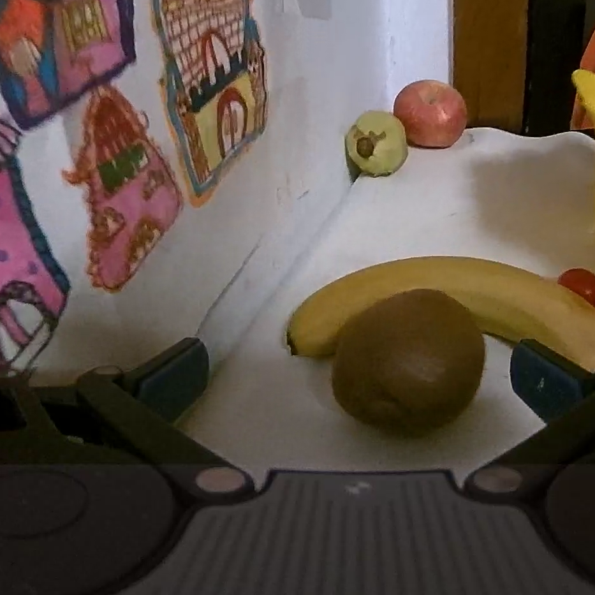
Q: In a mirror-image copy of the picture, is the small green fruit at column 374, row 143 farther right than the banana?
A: yes
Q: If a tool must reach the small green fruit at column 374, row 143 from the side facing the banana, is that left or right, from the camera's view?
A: right
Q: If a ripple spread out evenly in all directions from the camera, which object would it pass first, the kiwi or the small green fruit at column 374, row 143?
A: the kiwi
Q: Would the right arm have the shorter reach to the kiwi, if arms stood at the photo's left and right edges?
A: yes
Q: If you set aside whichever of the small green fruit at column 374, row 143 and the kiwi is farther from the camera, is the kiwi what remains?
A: yes
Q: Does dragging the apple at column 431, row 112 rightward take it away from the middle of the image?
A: yes
